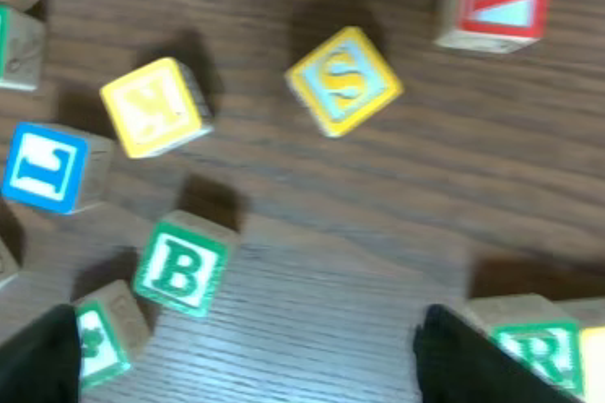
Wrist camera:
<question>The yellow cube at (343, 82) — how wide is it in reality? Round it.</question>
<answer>about 3 cm</answer>
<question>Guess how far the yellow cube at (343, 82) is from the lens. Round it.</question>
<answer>about 19 cm</answer>
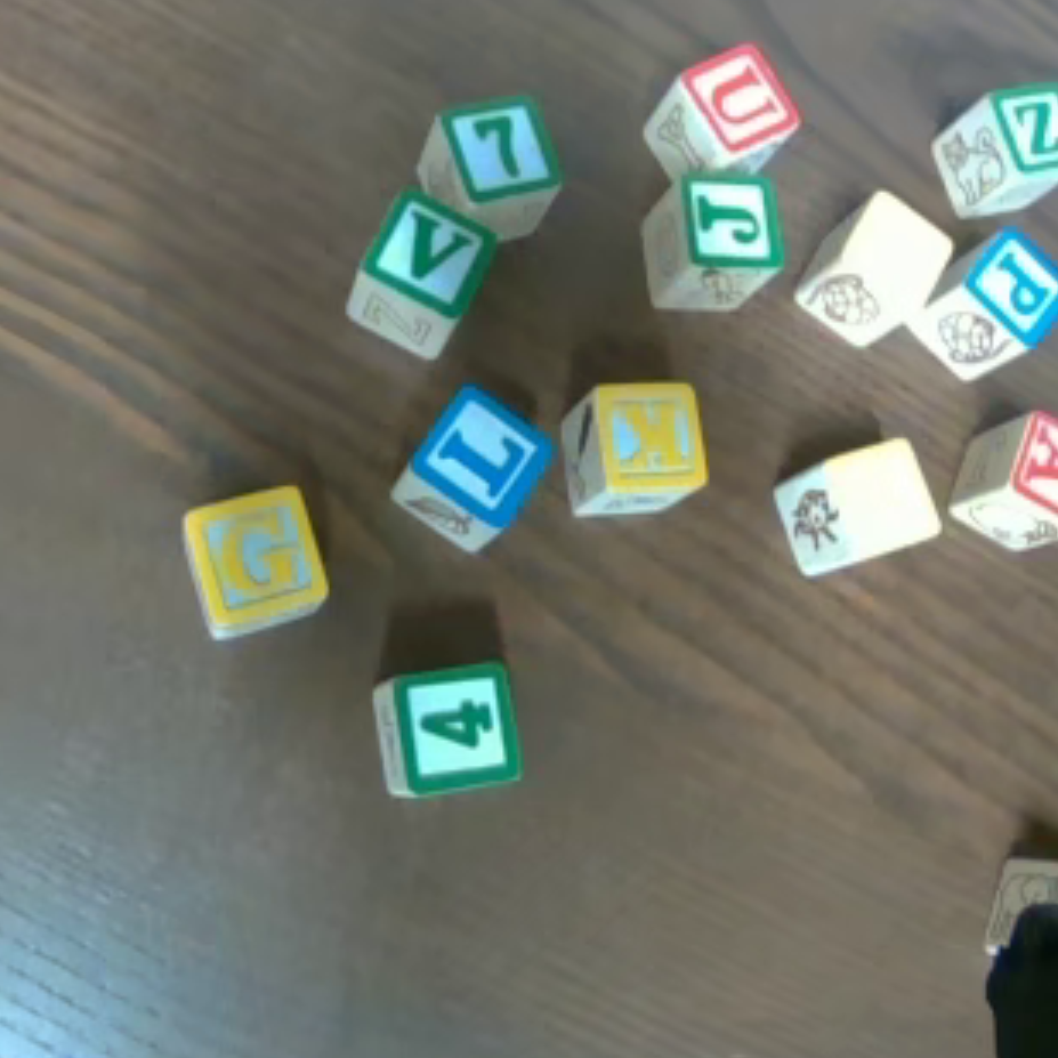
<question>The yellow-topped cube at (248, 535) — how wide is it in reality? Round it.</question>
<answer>about 3 cm</answer>
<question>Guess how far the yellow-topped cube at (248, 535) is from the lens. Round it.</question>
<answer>about 28 cm</answer>
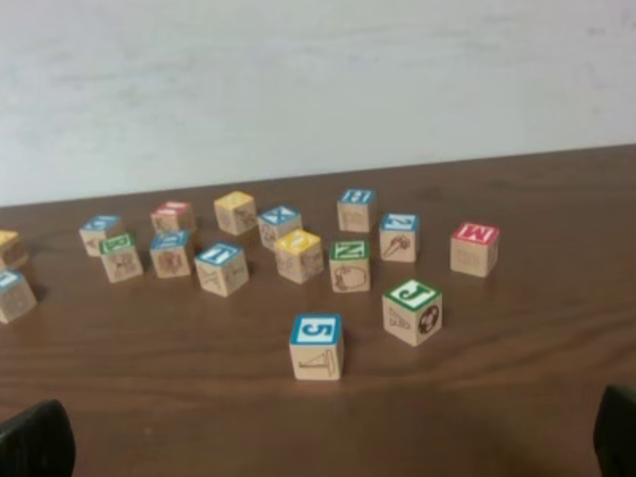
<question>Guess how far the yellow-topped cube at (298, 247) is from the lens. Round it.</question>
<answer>about 42 cm</answer>
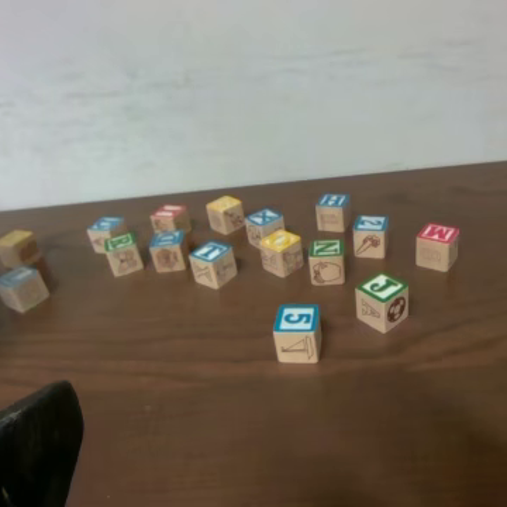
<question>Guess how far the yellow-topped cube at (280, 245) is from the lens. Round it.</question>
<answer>about 42 cm</answer>
